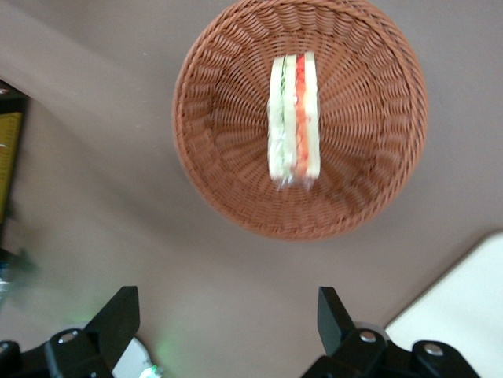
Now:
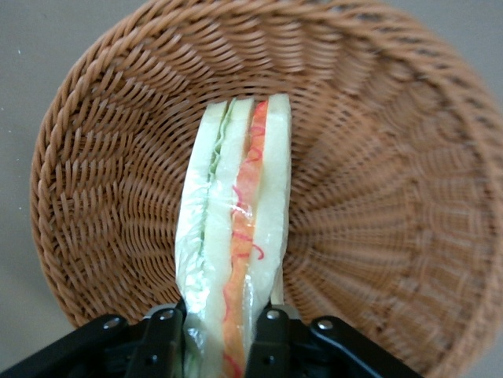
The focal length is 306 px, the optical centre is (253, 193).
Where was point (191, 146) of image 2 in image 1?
[251, 86]
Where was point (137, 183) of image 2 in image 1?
[225, 114]
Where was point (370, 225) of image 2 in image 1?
[355, 110]
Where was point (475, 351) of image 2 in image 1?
[414, 157]
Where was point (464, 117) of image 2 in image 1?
[381, 37]
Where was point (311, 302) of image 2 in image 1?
[332, 164]
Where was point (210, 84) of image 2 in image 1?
[256, 50]
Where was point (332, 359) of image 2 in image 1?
on the gripper
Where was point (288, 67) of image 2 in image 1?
[295, 31]
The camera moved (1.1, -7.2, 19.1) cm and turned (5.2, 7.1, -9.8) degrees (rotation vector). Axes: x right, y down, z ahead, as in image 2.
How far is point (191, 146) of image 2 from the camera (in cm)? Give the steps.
In image 1: (251, 86)
Lens distortion: small
With the camera's turn undone = (251, 86) rotated by (-5.2, -7.1, 9.8) degrees = (229, 114)
Parallax in x = 229 - 191 = 38 px
Pixels from centre = 229 - 253 = -24 px
Depth = (focal length * move right - pixels from centre * move ahead) / parallax = (306 * 1.1 - (-24) * 19.1) / 38 = (336.6 - (-458.4)) / 38 = 795 / 38 = 20.9 cm
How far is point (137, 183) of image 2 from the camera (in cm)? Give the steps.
In image 1: (225, 114)
Lens distortion: small
With the camera's turn undone = (225, 114) rotated by (-5.2, -7.1, 9.8) degrees = (199, 135)
Parallax in x = 199 - 137 = 62 px
Pixels from centre = 199 - 253 = -54 px
Depth = (focal length * move right - pixels from centre * move ahead) / parallax = (306 * 1.1 - (-54) * 19.1) / 62 = (336.6 - (-1031.4)) / 62 = 1368 / 62 = 22.1 cm
